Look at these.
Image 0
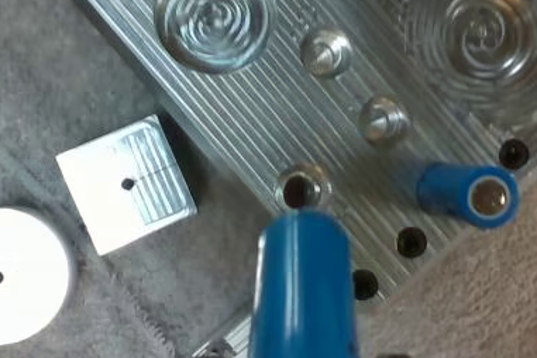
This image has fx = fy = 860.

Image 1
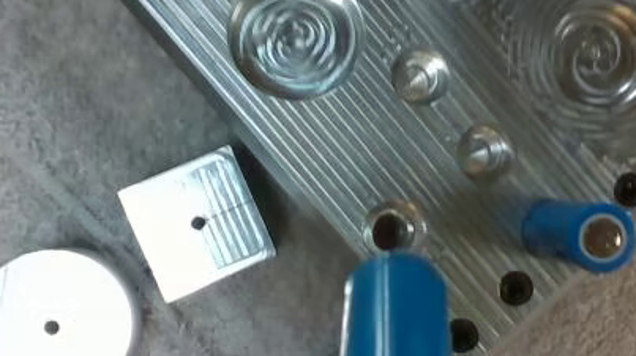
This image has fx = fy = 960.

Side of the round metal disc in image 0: left.
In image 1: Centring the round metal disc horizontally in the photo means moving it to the right.
